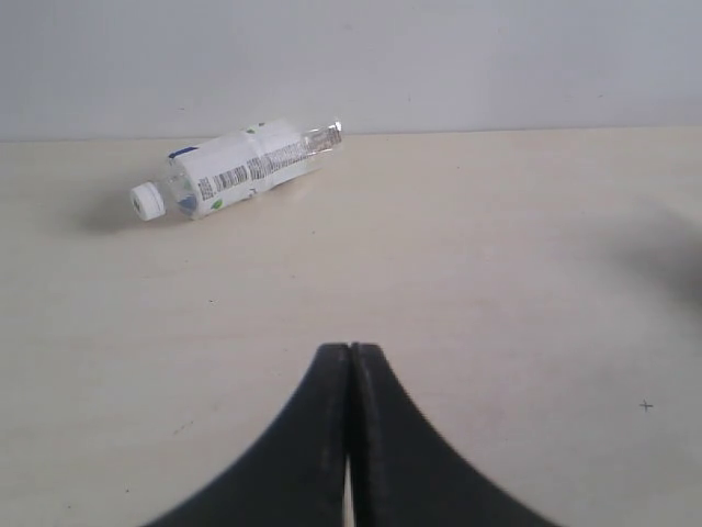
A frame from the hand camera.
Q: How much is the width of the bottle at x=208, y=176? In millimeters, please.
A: 60 mm.
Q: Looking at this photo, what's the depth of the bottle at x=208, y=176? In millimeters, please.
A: 467 mm.
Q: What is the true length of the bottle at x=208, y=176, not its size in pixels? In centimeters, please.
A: 21 cm.
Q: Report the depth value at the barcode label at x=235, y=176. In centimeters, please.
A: 48 cm.
